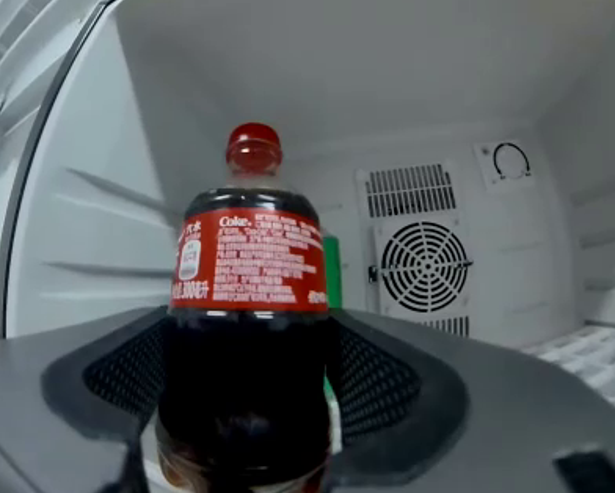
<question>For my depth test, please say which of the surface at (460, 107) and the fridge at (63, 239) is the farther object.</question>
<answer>surface at (460, 107)</answer>
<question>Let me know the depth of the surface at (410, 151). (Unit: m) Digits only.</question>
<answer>0.236</answer>
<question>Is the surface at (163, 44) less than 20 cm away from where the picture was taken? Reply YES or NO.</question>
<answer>YES</answer>
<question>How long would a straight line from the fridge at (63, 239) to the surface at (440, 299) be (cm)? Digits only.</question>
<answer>26.9</answer>
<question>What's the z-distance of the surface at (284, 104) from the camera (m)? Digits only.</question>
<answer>0.167</answer>
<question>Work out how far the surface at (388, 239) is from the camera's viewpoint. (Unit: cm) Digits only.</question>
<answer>22.8</answer>
